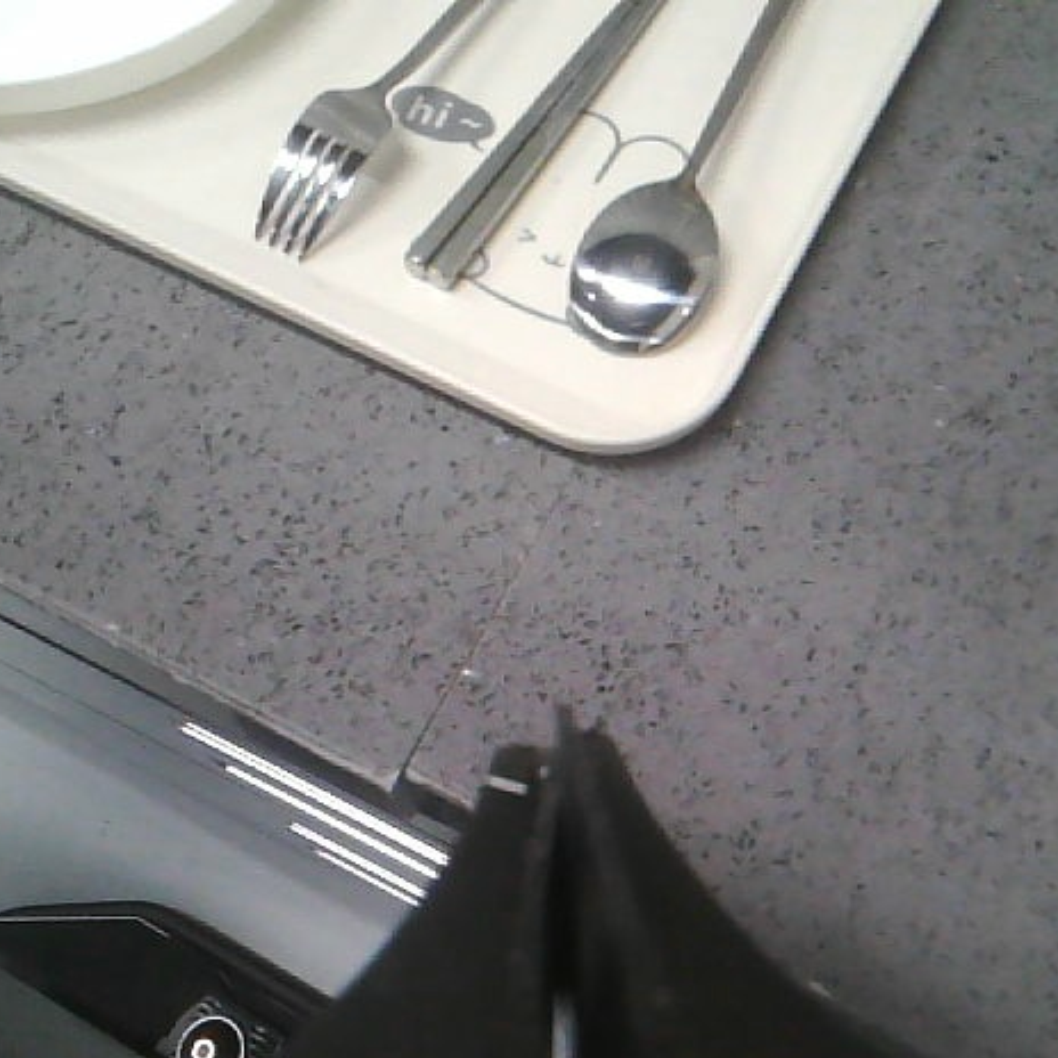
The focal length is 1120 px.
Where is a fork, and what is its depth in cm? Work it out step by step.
Location: (343, 126)
Endpoints: (326, 91), (387, 133)
Span in the image = √((387 - 326)² + (133 - 91)²) = 74 px
Actual span ≈ 2.0 cm
Distance = focal length × actual span / span in the image = 1120 × 2.0 / 74 = 30.3 cm
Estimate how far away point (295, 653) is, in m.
0.258
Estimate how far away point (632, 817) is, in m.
0.096
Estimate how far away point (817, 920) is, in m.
0.232
